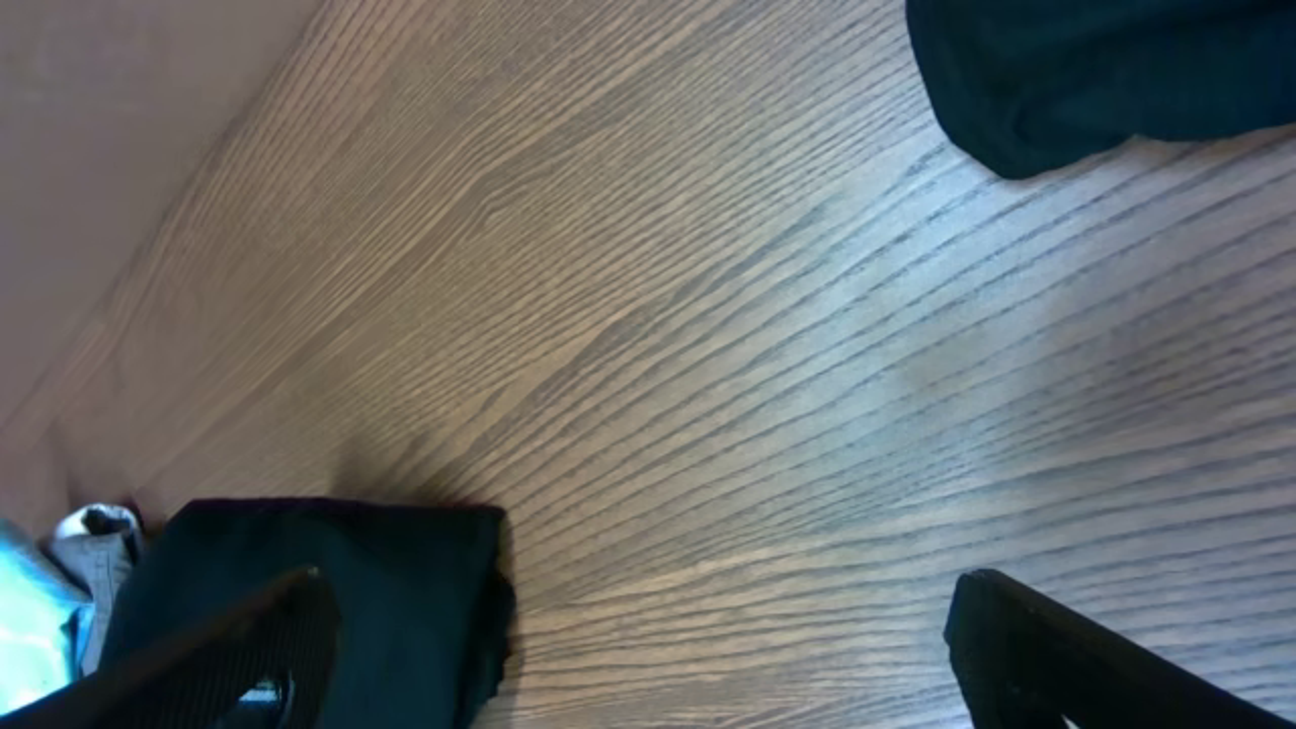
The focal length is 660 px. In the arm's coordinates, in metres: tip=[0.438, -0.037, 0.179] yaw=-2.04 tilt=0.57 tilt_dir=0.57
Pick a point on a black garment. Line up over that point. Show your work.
Black garment: at (1056, 77)
Going straight down, the gripper lands at: (876, 387)
Gap right in the image ≈ 0.050 m
Gap up in the image ≈ 0.102 m
Image right, in the arm's axes = (cos(yaw), sin(yaw)) = (cos(-2.04), sin(-2.04)) = (-0.452, -0.892)
Image up, in the arm's axes = (-sin(yaw), cos(yaw)) = (0.892, -0.452)
Move = gap right × image right + gap up × image up = 0.050 × (-0.452, -0.892) + 0.102 × (0.892, -0.452) = (0.068, -0.091) m
Target = tip + move = (0.438, -0.037) + (0.068, -0.091) = (0.506, -0.128) m
Distance to move = √(0.068² + (-0.091)²) = 0.114 m
Lined up already (within 0.02 m)? 0.114 ≥ 0.02, so no
